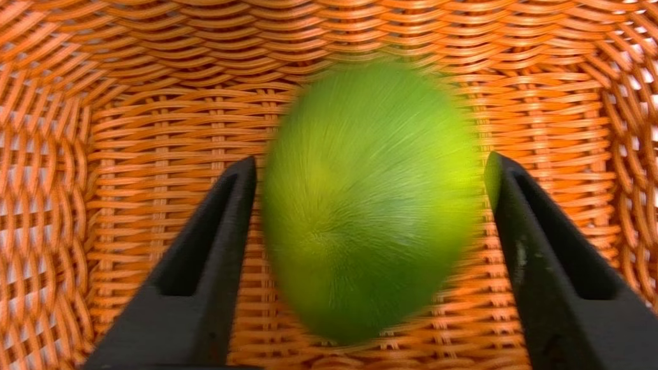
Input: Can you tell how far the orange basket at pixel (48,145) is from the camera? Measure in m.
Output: about 0.170 m
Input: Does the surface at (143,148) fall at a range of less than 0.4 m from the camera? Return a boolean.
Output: true
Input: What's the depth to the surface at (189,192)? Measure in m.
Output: about 0.184 m
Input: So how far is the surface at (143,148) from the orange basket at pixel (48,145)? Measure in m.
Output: about 0.036 m
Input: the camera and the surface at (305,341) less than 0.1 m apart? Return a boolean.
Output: false
